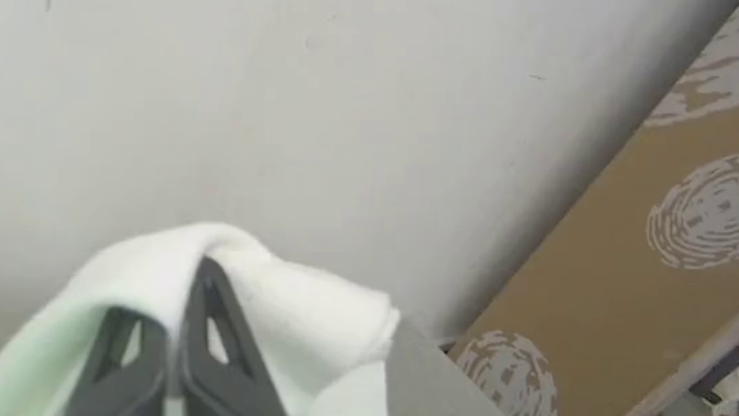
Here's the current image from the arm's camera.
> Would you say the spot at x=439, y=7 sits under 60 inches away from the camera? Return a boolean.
true
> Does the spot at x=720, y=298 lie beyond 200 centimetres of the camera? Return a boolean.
false
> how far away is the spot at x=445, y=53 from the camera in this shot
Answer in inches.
about 29.2 inches
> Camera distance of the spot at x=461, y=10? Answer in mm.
about 711 millimetres
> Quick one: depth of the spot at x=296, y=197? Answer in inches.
about 29.2 inches
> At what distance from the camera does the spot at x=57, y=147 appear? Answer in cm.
about 50.4 centimetres
